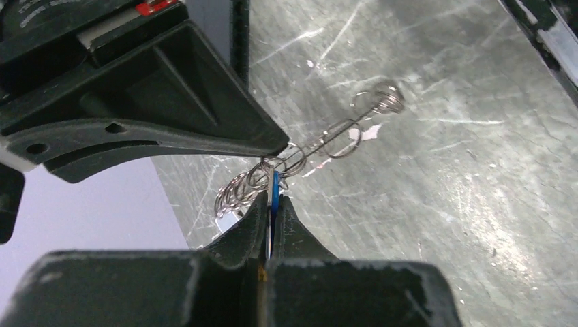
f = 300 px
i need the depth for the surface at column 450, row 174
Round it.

Judging by eye, the surface at column 450, row 174 is 0.21 meters from the camera.

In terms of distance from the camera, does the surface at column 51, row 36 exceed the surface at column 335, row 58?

No.

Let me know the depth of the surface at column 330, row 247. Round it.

The surface at column 330, row 247 has a depth from the camera of 0.32 meters.

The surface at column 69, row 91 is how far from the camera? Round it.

The range from the camera to the surface at column 69, row 91 is 0.13 meters.

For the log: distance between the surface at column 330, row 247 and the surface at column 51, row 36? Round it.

The actual distance between the surface at column 330, row 247 and the surface at column 51, row 36 is close to 0.28 meters.

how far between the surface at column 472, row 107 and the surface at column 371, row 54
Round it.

The surface at column 371, row 54 lies at a distance from the surface at column 472, row 107 of about 0.08 meters.

